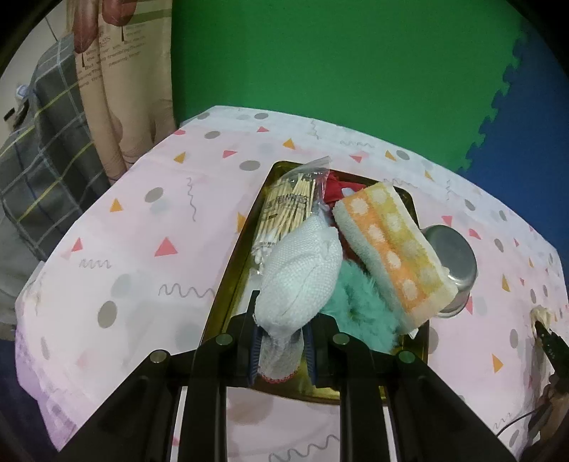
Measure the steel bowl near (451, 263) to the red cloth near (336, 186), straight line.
approximately 15.7 centimetres
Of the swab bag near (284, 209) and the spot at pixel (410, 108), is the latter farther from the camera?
yep
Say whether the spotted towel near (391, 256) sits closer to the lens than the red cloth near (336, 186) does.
yep
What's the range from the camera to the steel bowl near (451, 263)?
approximately 19.0 centimetres
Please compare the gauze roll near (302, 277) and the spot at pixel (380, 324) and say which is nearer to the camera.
the gauze roll near (302, 277)
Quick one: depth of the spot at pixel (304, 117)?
approximately 43.2 centimetres
